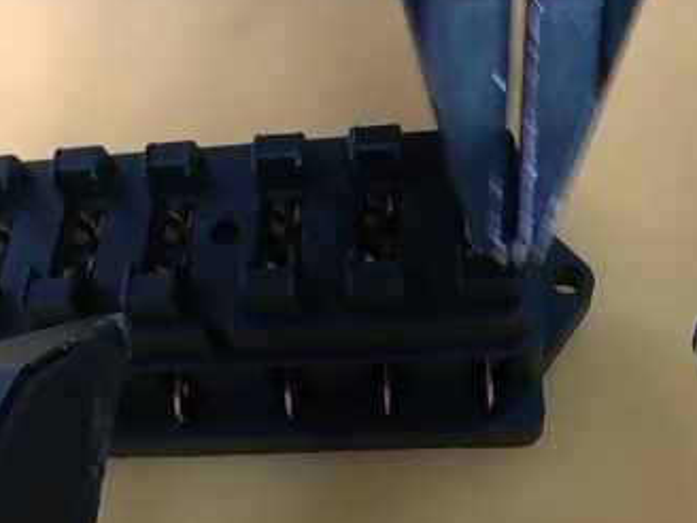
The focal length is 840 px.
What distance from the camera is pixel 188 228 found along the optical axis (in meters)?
0.132

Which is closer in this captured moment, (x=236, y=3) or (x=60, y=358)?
(x=60, y=358)

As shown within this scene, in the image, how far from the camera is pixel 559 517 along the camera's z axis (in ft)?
0.408

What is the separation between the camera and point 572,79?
0.098 m

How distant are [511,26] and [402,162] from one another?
0.098 feet

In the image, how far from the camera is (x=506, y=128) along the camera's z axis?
0.332 ft

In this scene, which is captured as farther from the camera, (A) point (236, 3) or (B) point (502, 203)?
(A) point (236, 3)

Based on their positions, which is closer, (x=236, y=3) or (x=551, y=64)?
(x=551, y=64)

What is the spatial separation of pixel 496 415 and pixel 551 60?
5.4 centimetres

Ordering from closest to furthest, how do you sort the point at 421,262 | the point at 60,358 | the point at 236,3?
the point at 60,358, the point at 421,262, the point at 236,3

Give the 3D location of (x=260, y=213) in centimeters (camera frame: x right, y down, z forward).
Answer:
(-1.4, -0.7, 12.9)

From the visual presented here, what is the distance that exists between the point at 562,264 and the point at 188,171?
6.2 cm

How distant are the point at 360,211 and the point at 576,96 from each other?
3.9 centimetres

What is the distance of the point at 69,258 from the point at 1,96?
0.240ft

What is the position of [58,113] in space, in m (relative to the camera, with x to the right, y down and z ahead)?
(-0.063, -0.032, 0.181)

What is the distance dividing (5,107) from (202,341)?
0.096 m

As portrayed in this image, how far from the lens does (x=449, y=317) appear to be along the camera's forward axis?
4.49 inches

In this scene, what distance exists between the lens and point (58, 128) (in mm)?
179

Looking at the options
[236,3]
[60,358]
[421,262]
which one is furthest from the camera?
[236,3]

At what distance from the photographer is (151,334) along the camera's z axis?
121 mm

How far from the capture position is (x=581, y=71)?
98 millimetres

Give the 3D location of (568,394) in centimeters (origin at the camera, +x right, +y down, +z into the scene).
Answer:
(3.6, 2.1, 13.5)

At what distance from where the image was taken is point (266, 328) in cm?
11.9
